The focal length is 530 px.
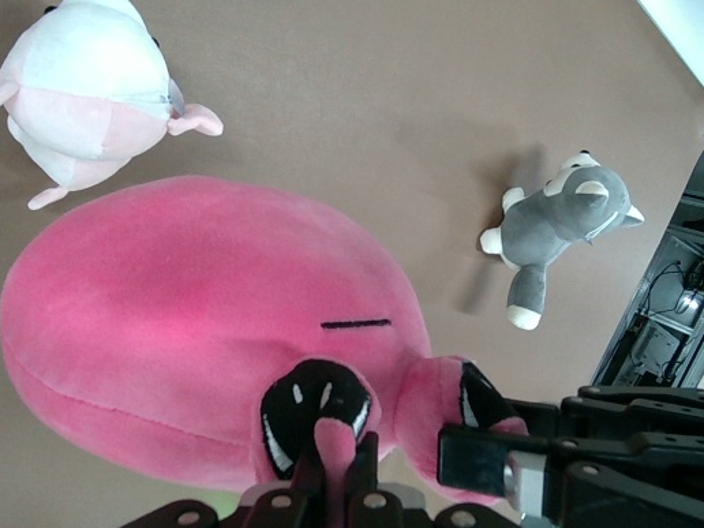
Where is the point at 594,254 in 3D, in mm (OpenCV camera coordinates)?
(470, -19, 1004)

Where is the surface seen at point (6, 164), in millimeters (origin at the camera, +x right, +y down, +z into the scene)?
(-295, -85, 465)

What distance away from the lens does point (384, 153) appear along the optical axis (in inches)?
26.29

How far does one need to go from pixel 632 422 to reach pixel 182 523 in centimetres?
16.8

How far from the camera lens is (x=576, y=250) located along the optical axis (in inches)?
37.98

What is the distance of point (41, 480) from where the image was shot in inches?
22.27

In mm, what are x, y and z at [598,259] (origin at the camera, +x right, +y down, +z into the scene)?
(484, -8, 1016)

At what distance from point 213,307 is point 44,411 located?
0.070 m

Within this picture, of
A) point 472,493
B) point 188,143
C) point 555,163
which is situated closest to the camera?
point 472,493

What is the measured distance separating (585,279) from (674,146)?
326mm

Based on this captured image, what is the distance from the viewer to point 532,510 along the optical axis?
16.4cm

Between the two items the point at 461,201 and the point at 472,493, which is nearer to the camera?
the point at 472,493

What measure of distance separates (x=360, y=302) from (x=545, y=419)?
0.087m

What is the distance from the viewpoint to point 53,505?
0.581 metres

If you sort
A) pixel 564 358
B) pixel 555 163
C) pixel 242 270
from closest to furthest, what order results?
1. pixel 242 270
2. pixel 555 163
3. pixel 564 358

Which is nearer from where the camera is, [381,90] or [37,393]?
[37,393]

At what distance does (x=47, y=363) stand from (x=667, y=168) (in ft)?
3.802

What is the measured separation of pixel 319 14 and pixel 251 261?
447mm

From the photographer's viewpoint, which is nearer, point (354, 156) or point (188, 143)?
point (188, 143)

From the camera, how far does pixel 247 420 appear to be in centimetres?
19.0

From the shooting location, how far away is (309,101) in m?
0.593

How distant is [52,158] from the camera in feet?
1.368

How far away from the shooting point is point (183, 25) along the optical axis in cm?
50.4
